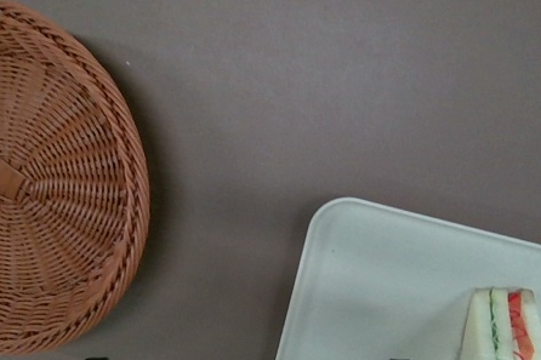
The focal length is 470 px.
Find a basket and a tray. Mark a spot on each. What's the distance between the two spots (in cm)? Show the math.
Basket: pixel (22, 172), depth ≈ 42.1 cm
Tray: pixel (388, 275), depth ≈ 40.8 cm
Gap in the image plane ≈ 33.9 cm
Depth gap = 42.1 − 40.8 = 1.3 cm
Straight-line distance = √(gap in the image plane² + depth gap²) = √(33.9² + 1.3²) = 33.9 cm
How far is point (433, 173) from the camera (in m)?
0.389
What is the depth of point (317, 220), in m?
0.404
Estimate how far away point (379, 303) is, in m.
0.413
